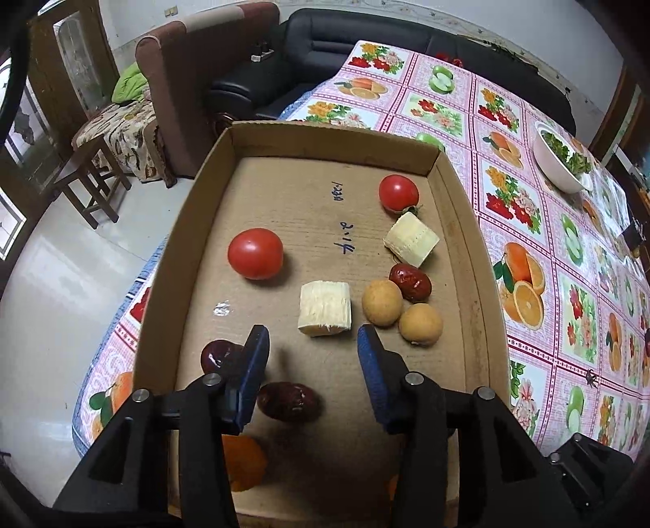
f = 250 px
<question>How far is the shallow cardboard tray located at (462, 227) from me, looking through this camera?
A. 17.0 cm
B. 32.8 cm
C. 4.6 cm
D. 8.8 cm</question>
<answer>A</answer>
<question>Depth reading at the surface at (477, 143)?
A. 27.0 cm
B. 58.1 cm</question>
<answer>A</answer>
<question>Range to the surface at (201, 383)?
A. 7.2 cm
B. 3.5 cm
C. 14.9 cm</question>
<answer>A</answer>
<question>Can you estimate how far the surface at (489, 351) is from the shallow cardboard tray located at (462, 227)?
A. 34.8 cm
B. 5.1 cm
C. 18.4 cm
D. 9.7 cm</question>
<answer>D</answer>
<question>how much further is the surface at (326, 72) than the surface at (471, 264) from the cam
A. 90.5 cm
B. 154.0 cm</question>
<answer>A</answer>
